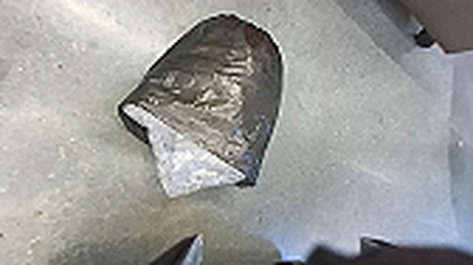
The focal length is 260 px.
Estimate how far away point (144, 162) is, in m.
0.591
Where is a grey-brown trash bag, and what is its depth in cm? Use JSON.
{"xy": [198, 111], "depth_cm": 46.9}
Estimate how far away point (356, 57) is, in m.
0.976
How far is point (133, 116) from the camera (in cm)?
51.0
